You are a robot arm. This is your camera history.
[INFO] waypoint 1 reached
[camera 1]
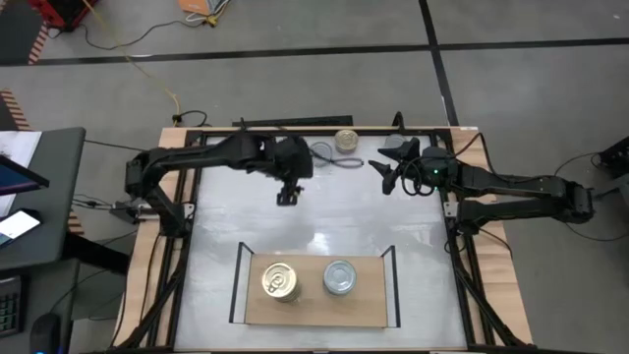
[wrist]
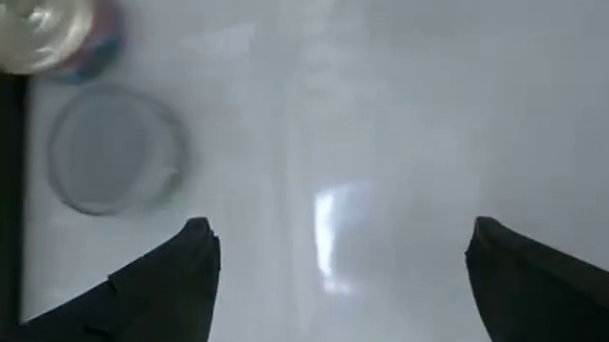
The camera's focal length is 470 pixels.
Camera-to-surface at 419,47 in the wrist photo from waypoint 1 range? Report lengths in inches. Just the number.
11.4
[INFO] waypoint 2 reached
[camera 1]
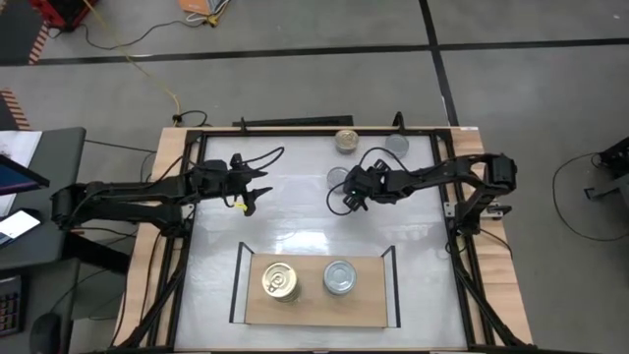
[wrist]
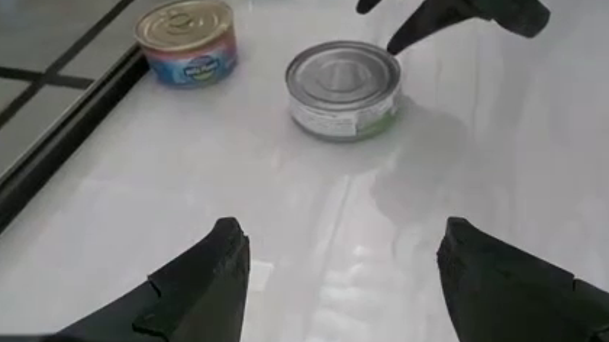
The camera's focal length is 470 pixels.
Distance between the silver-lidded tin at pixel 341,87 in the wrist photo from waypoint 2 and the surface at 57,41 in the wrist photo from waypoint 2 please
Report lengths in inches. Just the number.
86.9
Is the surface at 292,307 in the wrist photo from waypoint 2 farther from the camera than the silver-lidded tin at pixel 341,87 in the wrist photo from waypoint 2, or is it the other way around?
silver-lidded tin at pixel 341,87 in the wrist photo from waypoint 2
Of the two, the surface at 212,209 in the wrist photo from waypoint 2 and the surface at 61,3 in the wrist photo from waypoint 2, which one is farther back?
surface at 61,3 in the wrist photo from waypoint 2
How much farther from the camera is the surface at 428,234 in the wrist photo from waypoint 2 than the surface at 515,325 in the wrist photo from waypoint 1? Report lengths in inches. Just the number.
8.2
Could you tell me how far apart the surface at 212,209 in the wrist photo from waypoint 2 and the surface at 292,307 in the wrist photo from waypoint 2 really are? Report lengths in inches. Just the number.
3.6
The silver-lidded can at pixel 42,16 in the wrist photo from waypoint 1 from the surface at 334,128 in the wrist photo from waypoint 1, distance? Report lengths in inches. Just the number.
7.9
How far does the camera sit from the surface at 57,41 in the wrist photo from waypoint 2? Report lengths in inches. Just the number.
84.3
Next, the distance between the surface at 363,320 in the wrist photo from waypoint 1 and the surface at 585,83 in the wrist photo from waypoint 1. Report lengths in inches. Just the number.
7.5
